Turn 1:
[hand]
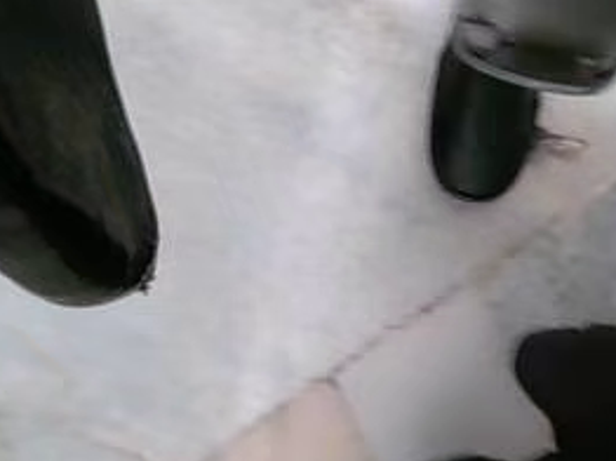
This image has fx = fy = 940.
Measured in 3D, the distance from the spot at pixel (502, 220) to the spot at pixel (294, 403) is 0.18 m.
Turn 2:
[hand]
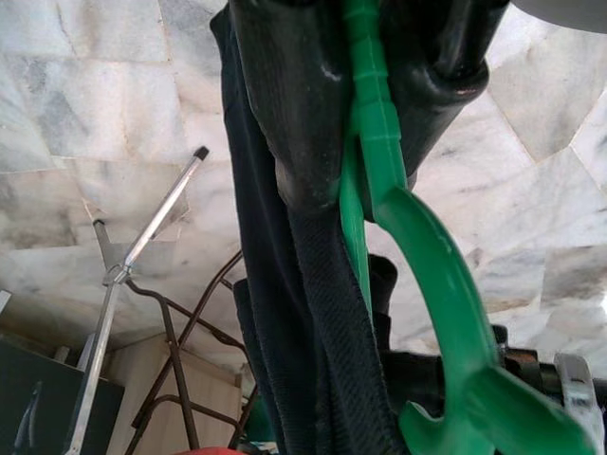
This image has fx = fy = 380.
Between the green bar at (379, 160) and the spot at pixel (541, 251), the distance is 1.50 m.
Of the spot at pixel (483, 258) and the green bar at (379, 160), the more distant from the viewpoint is the spot at pixel (483, 258).
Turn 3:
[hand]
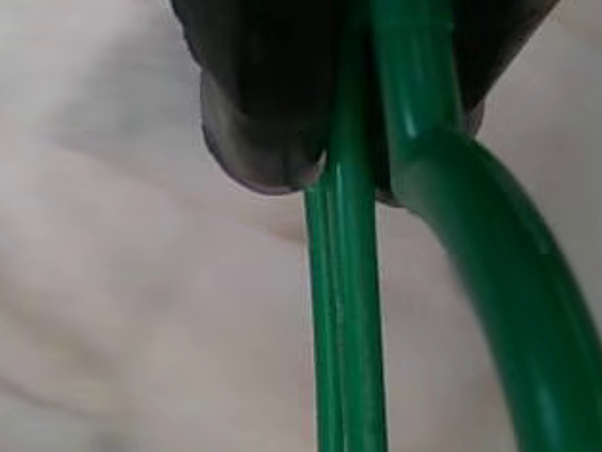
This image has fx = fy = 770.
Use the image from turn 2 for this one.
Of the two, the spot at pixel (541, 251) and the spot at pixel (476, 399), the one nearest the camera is the spot at pixel (476, 399).
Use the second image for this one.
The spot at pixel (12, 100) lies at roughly 0.85 m from the camera.
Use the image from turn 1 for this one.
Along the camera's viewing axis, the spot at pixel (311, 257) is 0.62 m out.
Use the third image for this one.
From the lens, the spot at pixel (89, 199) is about 0.58 m away.
